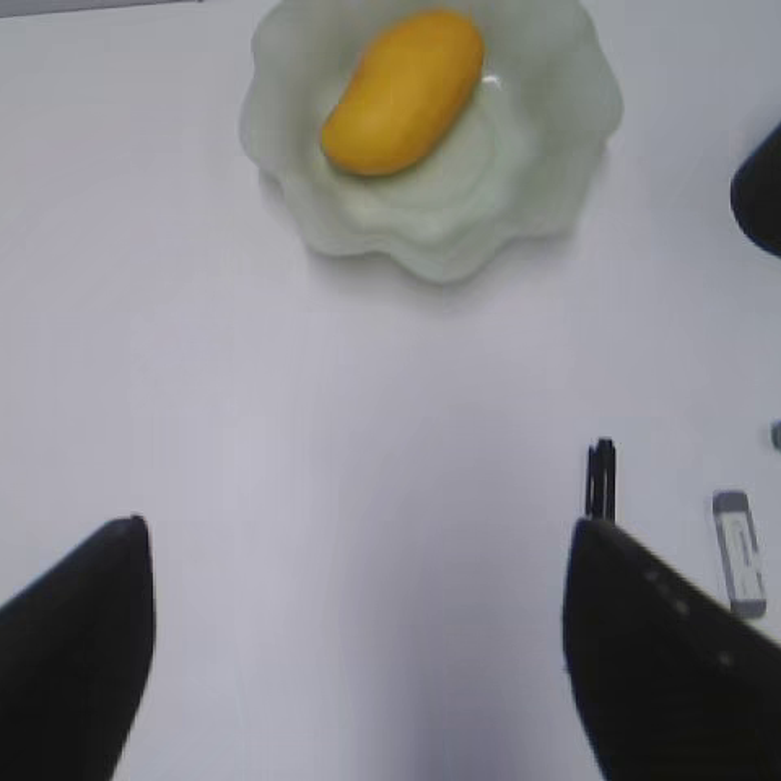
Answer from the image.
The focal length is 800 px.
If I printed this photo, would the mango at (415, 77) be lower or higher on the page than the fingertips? higher
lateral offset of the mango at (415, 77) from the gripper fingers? 3.7 centimeters to the right
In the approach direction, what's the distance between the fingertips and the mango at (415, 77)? 37.4 centimeters
